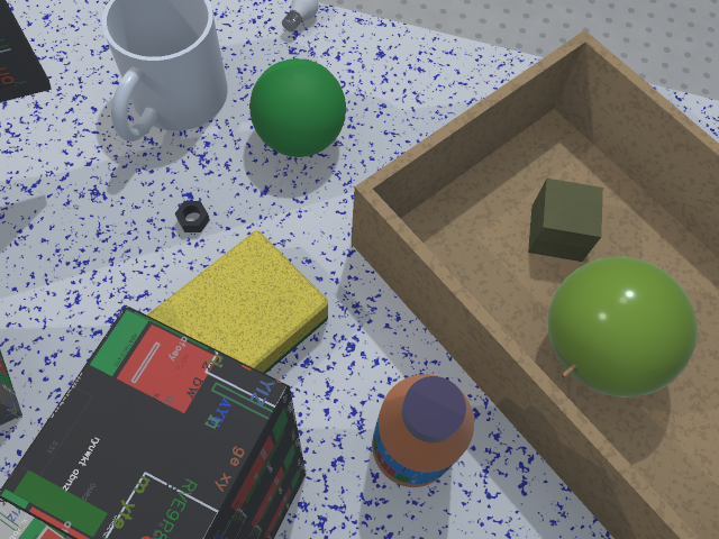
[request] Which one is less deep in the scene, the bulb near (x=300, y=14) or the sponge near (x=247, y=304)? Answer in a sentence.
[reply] Of the sponge near (x=247, y=304) and the bulb near (x=300, y=14), the one nearer the lens is the sponge.
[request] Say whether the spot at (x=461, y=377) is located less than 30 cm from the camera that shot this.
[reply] no
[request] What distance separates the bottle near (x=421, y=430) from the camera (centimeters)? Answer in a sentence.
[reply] From where the picture was taken, the bottle near (x=421, y=430) is about 33.6 cm away.
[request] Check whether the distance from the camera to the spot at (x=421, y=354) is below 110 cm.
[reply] yes
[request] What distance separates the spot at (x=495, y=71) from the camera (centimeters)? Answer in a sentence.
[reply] Looking through the camera, the spot at (x=495, y=71) is about 55.5 cm away.
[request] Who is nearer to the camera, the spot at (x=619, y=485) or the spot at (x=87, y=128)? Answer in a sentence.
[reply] Looking at the spot at (x=619, y=485) and the spot at (x=87, y=128), what sits nearer the lens is the spot at (x=619, y=485).
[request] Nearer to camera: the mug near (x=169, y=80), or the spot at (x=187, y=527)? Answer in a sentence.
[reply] Between the mug near (x=169, y=80) and the spot at (x=187, y=527), the lens is nearest to the spot at (x=187, y=527).
